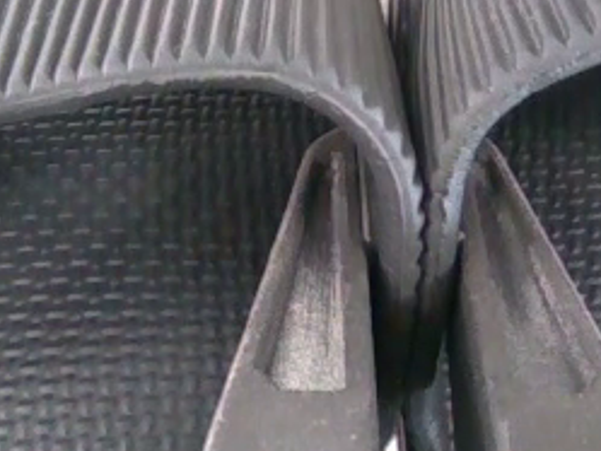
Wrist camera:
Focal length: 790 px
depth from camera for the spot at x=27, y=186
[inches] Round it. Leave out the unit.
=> 6
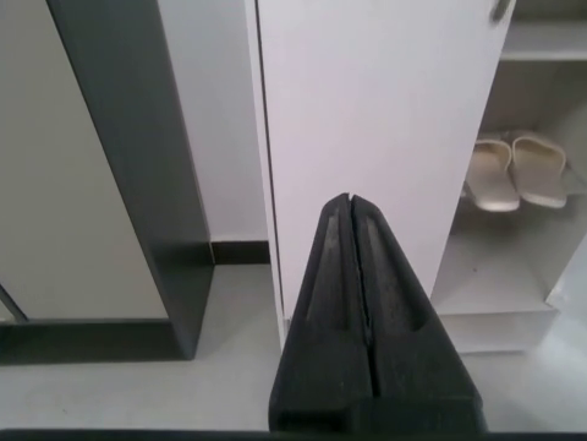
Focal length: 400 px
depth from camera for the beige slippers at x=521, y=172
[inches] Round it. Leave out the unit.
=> 23
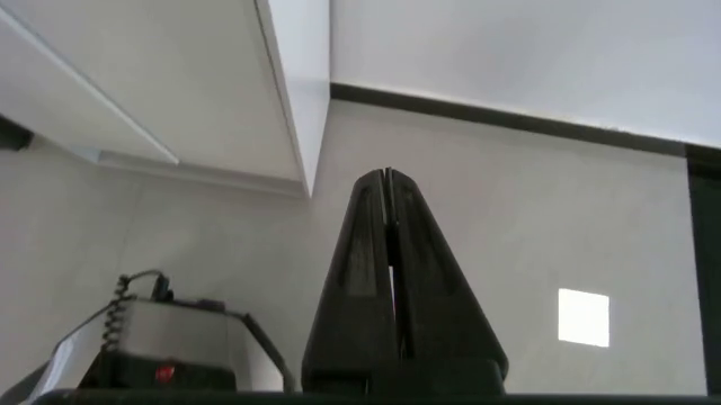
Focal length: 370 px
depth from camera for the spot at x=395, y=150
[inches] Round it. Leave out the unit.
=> 35
